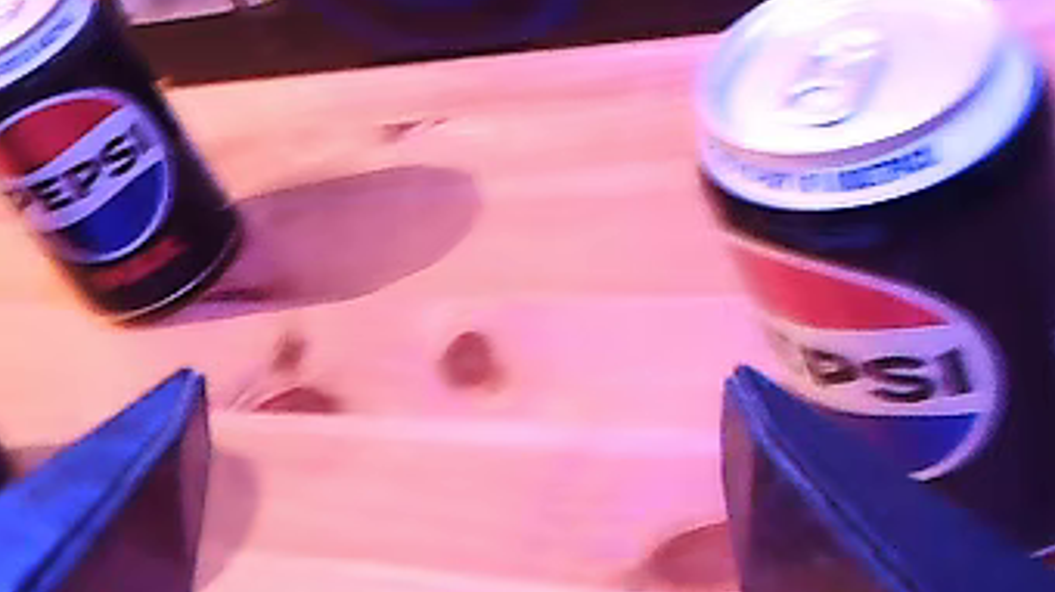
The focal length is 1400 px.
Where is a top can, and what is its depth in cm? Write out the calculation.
Position in the image: (867, 82)
Edges: (702, 140), (1017, 35)
Span in pixels = √((1017 - 702)² + (140 - 35)²) = 332 px
Physical span ≈ 5.6 cm
Depth = focal length · physical span / span in pixels = 1400 · 5.6 / 332 = 23.6 cm
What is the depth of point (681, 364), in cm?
37.1
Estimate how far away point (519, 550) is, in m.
0.345
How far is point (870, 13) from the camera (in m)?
0.259
